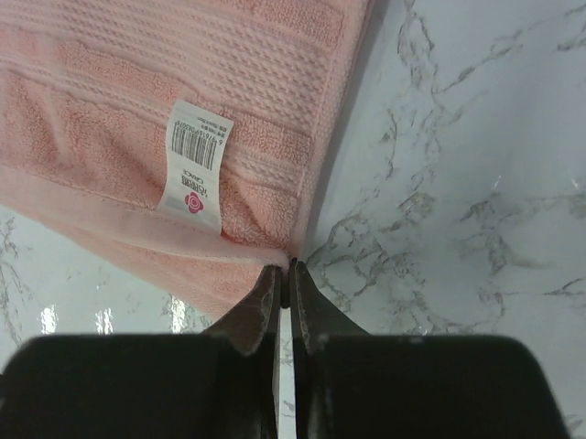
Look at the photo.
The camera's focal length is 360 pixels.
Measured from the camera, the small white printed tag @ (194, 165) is 15 cm away.
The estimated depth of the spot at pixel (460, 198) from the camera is 12 cm.
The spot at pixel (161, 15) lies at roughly 15 cm from the camera.
